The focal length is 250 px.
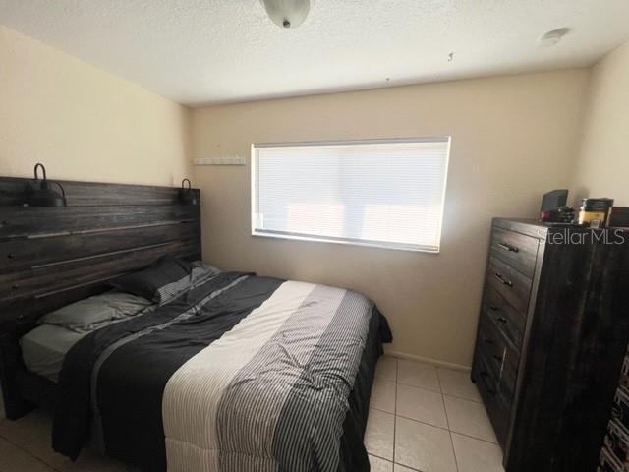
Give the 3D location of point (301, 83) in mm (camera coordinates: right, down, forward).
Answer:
(-109, -1256, 2031)

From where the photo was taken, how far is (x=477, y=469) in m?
1.35

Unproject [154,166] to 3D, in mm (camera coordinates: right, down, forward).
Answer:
(-1528, -663, 2363)

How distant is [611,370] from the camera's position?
1.13 m

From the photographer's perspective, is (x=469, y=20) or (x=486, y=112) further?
(x=486, y=112)

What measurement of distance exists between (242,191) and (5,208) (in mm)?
1603

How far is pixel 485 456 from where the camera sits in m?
1.42

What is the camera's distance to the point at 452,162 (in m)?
1.96

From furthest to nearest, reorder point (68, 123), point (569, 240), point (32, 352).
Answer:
1. point (68, 123)
2. point (32, 352)
3. point (569, 240)

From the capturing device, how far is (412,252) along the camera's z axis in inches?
84.2

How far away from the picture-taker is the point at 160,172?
95.5 inches

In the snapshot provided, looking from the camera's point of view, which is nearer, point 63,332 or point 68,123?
point 63,332

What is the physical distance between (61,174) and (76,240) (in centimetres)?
47

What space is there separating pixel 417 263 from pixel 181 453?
76.8 inches

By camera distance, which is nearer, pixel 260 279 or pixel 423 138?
pixel 423 138

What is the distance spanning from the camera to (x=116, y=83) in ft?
6.54

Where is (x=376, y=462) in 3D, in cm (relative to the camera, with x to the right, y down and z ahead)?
(35, 126, 137)

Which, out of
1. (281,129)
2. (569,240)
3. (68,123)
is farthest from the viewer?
(281,129)

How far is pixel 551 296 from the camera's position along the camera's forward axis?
114cm

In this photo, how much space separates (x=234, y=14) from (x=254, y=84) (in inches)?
31.8

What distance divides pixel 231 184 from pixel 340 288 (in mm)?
1581

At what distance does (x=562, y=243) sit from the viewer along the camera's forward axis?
1104mm

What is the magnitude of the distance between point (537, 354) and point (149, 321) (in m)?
2.20
